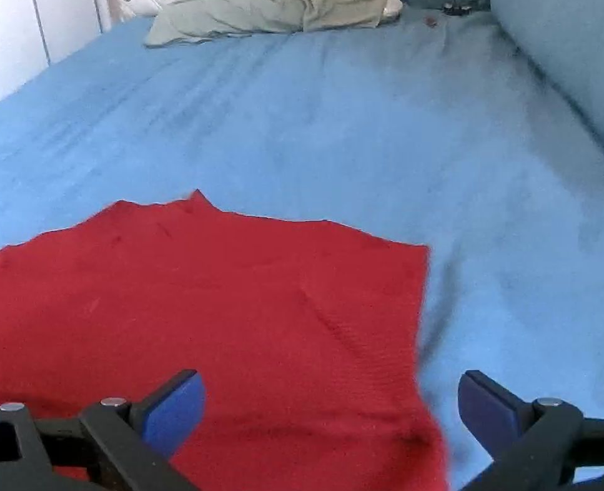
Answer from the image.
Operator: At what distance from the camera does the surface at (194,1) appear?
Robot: About 108.4 cm
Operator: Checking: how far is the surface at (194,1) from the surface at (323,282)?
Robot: About 105.1 cm
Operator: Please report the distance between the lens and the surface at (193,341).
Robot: About 29.5 cm
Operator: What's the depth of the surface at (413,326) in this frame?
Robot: About 29.1 cm
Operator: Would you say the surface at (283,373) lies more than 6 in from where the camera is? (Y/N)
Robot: Y
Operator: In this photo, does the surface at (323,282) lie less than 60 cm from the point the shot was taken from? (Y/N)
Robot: Y
